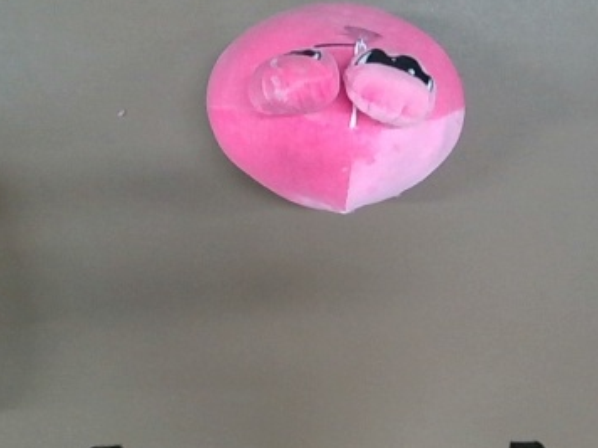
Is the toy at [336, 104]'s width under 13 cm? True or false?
false
